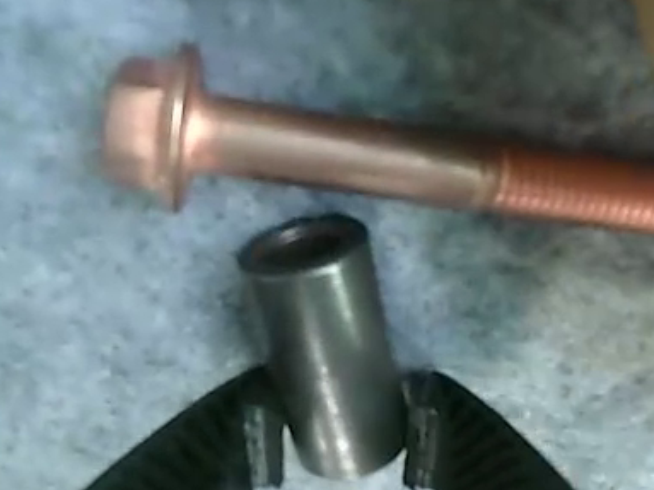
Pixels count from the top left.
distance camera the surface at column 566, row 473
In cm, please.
The depth is 12.0 centimetres.

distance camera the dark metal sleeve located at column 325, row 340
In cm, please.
The depth is 9.9 centimetres.

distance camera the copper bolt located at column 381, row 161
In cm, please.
The depth is 9.4 centimetres.

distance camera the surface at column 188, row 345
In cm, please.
The depth is 11.3 centimetres.

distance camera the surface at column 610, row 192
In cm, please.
The depth is 9.3 centimetres.

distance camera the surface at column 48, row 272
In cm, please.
The depth is 10.9 centimetres.

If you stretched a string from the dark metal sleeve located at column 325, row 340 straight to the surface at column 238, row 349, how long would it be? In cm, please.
Roughly 1.8 centimetres in a straight line.

